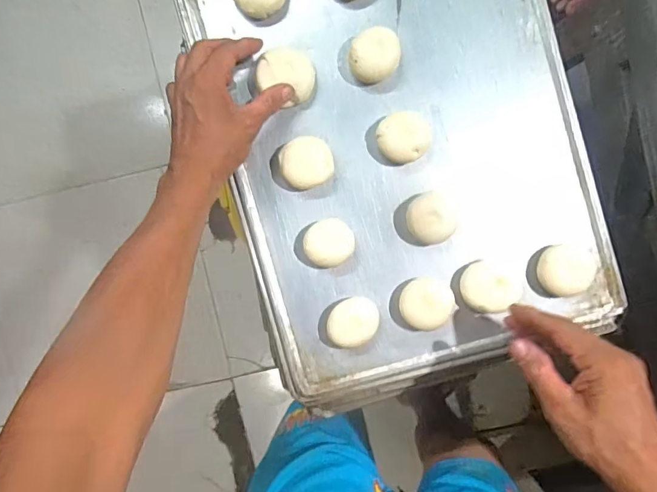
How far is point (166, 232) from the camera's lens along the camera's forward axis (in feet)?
1.06

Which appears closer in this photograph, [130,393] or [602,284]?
[130,393]

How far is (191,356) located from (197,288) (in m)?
0.18

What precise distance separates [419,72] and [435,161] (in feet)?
0.29

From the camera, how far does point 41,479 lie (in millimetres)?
209

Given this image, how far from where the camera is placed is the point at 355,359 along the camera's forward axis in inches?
17.62

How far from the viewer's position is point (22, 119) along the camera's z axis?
43.50 inches

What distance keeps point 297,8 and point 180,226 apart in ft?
0.83

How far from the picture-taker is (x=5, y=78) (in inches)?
42.40

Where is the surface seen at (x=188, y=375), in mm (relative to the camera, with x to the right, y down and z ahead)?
(-366, 338, 1134)

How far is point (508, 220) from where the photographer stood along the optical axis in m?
0.44

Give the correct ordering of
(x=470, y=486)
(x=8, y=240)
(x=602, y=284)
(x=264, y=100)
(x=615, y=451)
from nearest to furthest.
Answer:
(x=615, y=451) → (x=264, y=100) → (x=602, y=284) → (x=470, y=486) → (x=8, y=240)

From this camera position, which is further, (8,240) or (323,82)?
(8,240)

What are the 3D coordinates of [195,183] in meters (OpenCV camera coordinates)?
(-0.108, -0.051, 0.350)

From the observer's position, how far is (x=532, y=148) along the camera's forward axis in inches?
17.02

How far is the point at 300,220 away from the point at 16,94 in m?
1.07

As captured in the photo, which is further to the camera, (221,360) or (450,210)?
(221,360)

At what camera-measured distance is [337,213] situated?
44.2 centimetres

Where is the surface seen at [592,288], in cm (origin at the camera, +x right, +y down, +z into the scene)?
(25.7, 4.1, 43.6)

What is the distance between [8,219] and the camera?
3.679ft

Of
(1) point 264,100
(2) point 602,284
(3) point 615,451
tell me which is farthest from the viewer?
(2) point 602,284

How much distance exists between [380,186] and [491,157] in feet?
0.37

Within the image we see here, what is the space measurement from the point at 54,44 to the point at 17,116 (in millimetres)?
208
